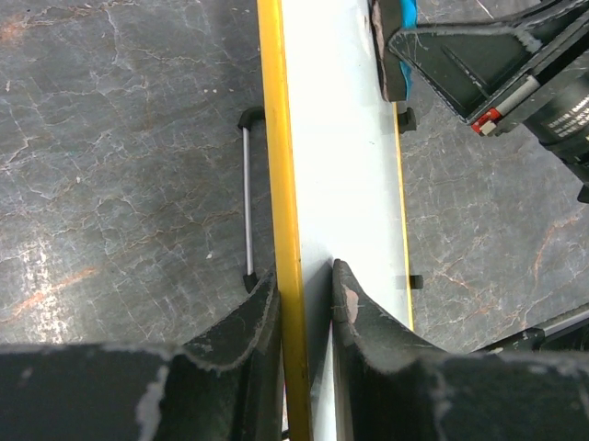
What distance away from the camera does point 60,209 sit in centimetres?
27.6

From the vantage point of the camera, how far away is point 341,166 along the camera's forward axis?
0.538 feet

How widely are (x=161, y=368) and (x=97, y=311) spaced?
0.285m

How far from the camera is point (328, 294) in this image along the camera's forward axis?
0.109 m

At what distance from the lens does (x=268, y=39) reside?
11.4 centimetres

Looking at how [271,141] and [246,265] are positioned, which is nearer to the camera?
[271,141]

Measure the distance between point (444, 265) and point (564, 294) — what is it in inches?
8.49

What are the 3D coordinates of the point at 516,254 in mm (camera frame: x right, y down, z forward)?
(267, 41, 463)

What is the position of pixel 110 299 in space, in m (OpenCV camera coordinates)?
(-0.130, 0.056, 0.287)

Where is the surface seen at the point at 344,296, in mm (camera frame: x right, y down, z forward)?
(14, 20, 106)

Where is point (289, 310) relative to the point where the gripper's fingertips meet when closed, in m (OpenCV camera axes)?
(-0.007, 0.003, -0.051)

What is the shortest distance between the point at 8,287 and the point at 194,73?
19.8 centimetres

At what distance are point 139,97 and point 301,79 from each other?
214 mm

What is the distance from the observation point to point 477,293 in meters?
0.434

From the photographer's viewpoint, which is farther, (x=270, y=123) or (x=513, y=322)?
(x=513, y=322)

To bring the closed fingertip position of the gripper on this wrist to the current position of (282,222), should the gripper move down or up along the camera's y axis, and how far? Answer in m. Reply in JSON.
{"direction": "up", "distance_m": 0.018}

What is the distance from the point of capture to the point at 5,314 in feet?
0.861

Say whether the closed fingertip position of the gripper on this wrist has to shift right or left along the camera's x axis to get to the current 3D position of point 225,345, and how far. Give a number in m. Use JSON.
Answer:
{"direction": "left", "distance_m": 0.019}

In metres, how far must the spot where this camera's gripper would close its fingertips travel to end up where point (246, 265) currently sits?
0.185

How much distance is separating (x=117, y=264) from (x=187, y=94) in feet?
0.455

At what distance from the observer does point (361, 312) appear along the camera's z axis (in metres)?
0.095

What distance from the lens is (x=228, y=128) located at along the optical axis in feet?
1.067

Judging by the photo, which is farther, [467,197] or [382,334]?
[467,197]

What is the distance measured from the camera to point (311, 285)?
0.393 feet

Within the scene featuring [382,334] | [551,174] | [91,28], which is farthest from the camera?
[551,174]

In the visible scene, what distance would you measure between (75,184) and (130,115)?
6.3 centimetres

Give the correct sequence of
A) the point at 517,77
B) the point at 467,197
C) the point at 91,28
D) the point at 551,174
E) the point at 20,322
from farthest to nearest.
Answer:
the point at 551,174 > the point at 467,197 > the point at 91,28 > the point at 20,322 > the point at 517,77
